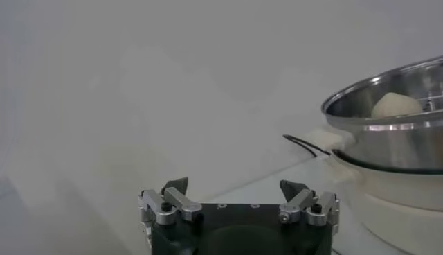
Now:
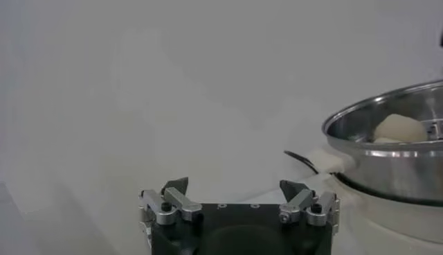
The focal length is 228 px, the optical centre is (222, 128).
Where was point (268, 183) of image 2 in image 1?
[268, 168]
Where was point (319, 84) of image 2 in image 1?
[316, 68]
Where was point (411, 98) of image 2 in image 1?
[407, 77]
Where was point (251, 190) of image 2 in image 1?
[252, 174]
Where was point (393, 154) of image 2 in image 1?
[390, 127]
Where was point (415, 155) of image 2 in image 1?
[412, 127]
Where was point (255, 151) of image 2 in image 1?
[255, 136]
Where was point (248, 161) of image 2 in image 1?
[248, 146]
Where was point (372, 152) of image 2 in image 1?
[370, 128]
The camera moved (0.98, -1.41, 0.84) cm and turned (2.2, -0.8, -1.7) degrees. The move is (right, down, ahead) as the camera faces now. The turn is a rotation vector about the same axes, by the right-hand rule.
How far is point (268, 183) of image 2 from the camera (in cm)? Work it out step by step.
Match in image 1: (268, 168)
Lens distortion: small
Corrected for the turn = (268, 168) rotated by (-2.2, 0.8, 1.7) degrees = (270, 179)
Parallax in y = 179 - 183 = -4 px, too small to triangulate
Depth by eye ~ 69.1 cm
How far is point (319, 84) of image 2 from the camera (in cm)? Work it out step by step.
Match in image 1: (316, 68)
Lens distortion: small
Corrected for the turn = (316, 68) rotated by (-2.2, 0.8, 1.7) degrees = (320, 80)
Parallax in y = 80 - 84 = -4 px, too small to triangulate
Depth by eye ~ 65.4 cm
